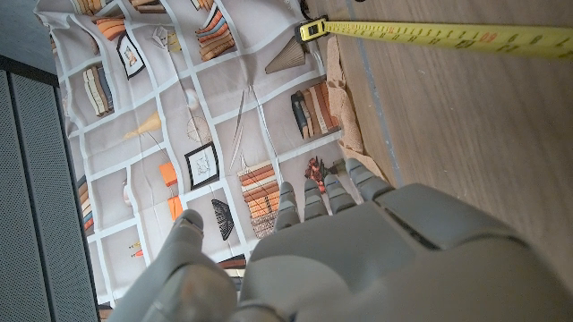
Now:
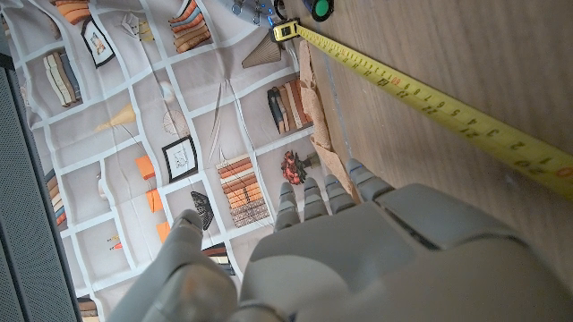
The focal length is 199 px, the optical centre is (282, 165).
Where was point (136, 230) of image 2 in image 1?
[157, 237]
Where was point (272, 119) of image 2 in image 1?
[296, 124]
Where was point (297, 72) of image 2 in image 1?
[323, 75]
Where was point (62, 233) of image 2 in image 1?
[88, 238]
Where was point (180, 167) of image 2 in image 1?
[201, 174]
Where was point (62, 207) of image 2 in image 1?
[90, 212]
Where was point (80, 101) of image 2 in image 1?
[112, 110]
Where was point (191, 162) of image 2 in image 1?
[212, 169]
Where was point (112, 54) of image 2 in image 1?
[142, 65]
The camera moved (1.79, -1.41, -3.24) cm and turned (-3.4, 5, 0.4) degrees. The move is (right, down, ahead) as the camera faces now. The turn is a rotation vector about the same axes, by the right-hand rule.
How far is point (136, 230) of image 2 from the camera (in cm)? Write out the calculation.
Match in image 1: (157, 237)
Lens distortion: small, but non-square pixels can throw off triangulation
Estimated depth ≈ 61.2 cm
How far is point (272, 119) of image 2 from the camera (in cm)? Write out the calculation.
Match in image 1: (296, 124)
Lens distortion: small
Without the rotation = (296, 124) rotated by (3.4, -5, -0.4) degrees = (278, 112)
Disparity in y = 112 - 119 = -7 px, too small to triangulate
Estimated depth ≈ 58.8 cm
